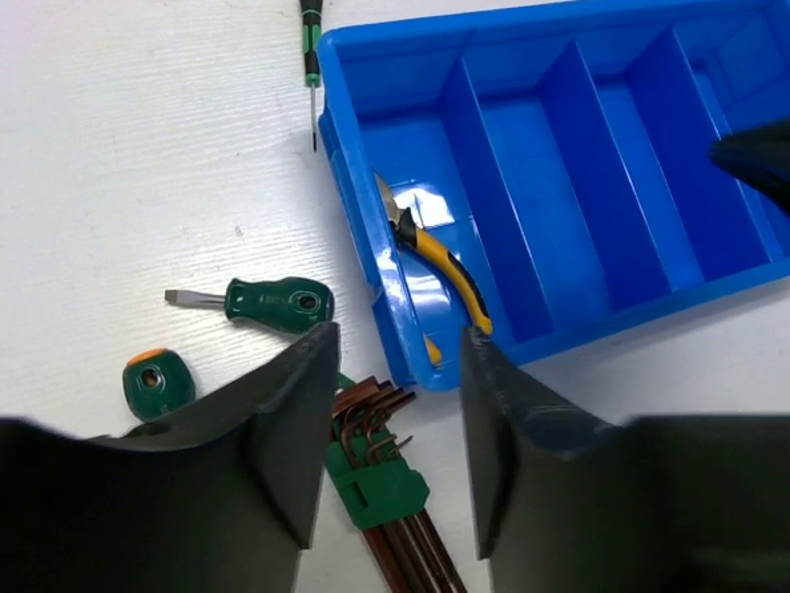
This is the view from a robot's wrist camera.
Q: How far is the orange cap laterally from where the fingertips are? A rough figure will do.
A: Left by 137 mm.
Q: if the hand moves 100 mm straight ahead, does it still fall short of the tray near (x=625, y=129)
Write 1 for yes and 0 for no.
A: 1
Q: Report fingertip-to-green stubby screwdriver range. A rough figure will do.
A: 162 mm.
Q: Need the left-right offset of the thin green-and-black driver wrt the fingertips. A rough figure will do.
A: Left by 70 mm.
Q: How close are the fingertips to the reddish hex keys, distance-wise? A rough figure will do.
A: 179 mm.
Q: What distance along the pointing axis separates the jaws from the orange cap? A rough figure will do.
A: 59 mm.
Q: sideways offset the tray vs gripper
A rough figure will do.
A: Right by 168 mm.
